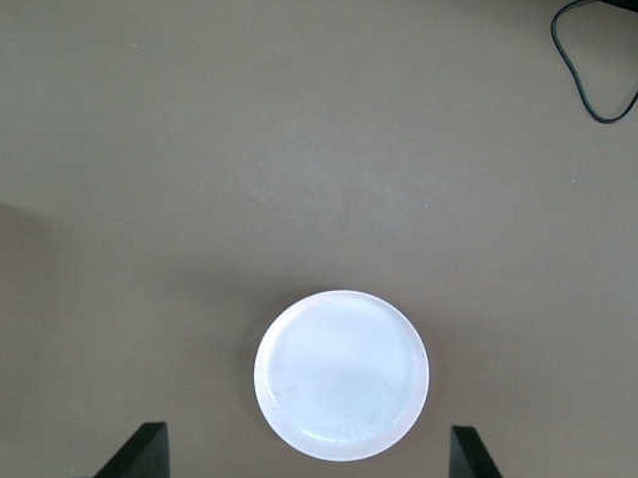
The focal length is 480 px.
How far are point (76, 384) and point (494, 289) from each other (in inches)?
18.52

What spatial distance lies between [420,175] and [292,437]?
1.028 ft

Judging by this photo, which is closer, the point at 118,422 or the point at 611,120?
the point at 611,120

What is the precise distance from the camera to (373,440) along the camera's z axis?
1.654ft

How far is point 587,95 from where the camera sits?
0.500 metres

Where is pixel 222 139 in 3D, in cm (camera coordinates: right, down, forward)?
(-10.2, -10.6, 52.3)

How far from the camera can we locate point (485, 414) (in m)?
0.508

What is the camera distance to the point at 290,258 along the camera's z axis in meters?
0.519

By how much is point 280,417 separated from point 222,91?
0.355 meters

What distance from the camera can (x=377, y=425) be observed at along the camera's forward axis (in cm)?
50.7

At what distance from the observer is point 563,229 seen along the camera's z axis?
503 millimetres

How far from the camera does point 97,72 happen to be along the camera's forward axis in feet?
1.736

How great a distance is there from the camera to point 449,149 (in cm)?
50.9

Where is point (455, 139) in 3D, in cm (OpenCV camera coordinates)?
(14.5, -10.6, 50.9)

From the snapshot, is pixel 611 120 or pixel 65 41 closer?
pixel 611 120

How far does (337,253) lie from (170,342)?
0.207 m

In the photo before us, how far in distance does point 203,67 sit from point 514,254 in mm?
388

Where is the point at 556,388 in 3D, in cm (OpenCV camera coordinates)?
(26.1, 16.4, 50.3)

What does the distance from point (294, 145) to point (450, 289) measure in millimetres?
228

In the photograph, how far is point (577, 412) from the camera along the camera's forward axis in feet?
1.648
